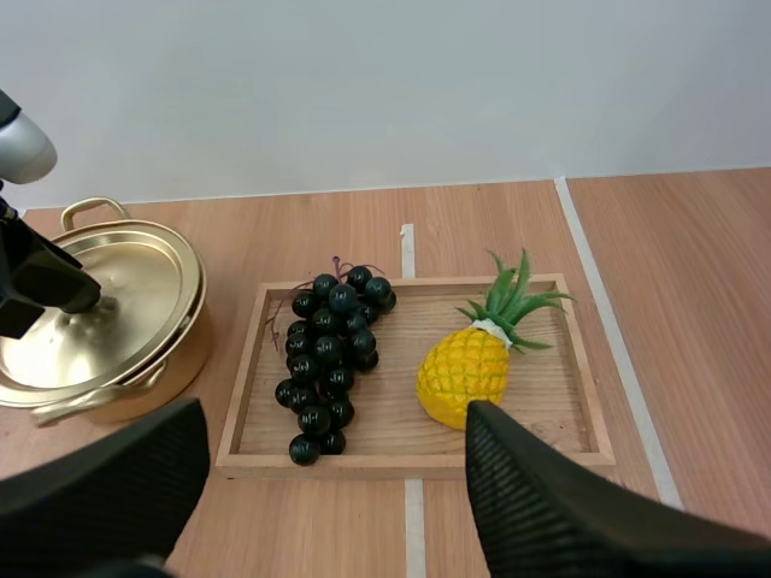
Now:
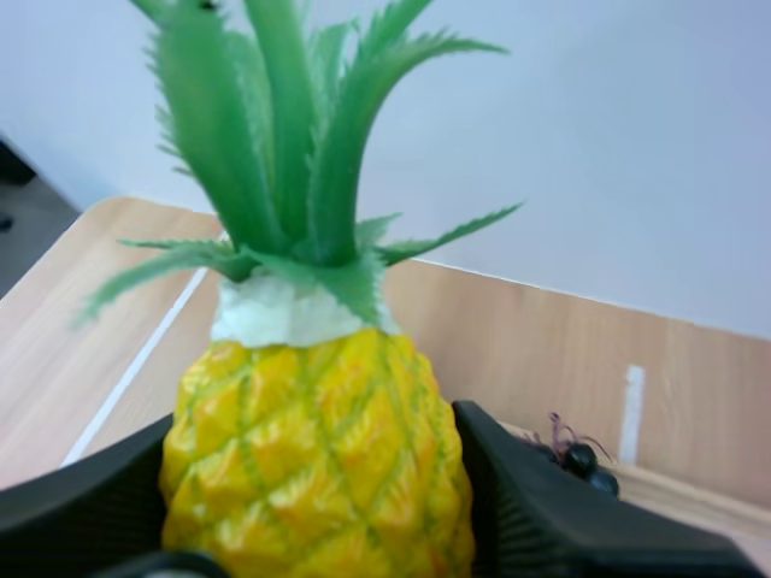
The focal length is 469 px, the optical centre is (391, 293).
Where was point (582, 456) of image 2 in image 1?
[359, 274]
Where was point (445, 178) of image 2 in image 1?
[202, 95]
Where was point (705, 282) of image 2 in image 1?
[432, 140]
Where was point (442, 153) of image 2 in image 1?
[190, 67]
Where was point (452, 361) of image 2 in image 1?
[255, 261]
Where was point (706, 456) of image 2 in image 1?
[466, 266]
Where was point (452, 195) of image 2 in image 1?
[215, 112]
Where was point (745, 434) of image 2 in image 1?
[490, 244]
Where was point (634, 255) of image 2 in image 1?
[375, 131]
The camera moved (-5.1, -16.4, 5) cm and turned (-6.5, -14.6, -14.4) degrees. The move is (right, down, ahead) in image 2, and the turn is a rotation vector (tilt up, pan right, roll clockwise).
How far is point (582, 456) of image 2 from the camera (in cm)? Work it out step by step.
In image 1: (359, 274)
Lens distortion: small
Without the rotation = (359, 274) rotated by (6.5, 14.6, 14.4) degrees = (492, 227)
Parallax in y = 227 − 456 = -229 px
Pixels from centre = 227 − 293 = -66 px
Depth = (focal length × move down − pixels from centre × move ahead) ÷ parallax = (469 × (-16.4) − (-66) × 5) ÷ (-229) = (-7691.6 − (-330)) ÷ (-229) = -7361.6 ÷ (-229) = 32.1 cm
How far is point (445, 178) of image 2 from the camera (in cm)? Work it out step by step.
In image 1: (202, 95)
Lens distortion: small
Without the rotation = (202, 95) rotated by (6.5, 14.6, 14.4) degrees = (383, 15)
Parallax in y = 15 − 178 = -163 px
Pixels from centre = 15 − 293 = -278 px
Depth = (focal length × move down − pixels from centre × move ahead) ÷ parallax = (469 × (-16.4) − (-278) × 5) ÷ (-163) = (-7691.6 − (-1390)) ÷ (-163) = -6301.6 ÷ (-163) = 38.7 cm
